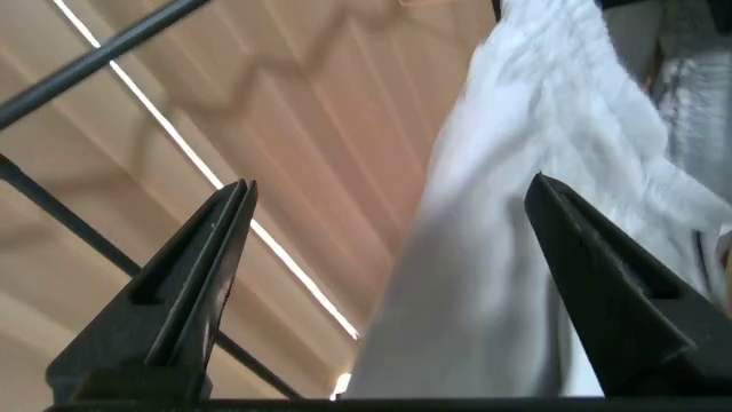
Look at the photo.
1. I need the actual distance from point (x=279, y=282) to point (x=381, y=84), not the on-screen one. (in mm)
535mm
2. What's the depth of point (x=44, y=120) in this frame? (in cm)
60cm
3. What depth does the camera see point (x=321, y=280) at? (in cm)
98cm
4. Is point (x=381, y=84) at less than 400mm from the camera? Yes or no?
No
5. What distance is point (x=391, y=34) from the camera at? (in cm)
79cm
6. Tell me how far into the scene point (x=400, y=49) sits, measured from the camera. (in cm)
82cm
